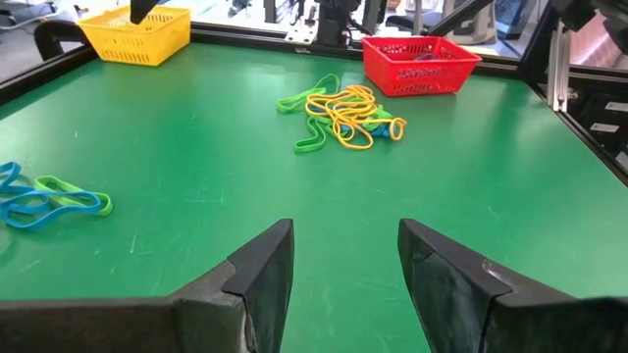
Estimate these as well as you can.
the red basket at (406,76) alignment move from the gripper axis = Right 114 mm, up 39 mm
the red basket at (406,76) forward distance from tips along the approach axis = 369 mm
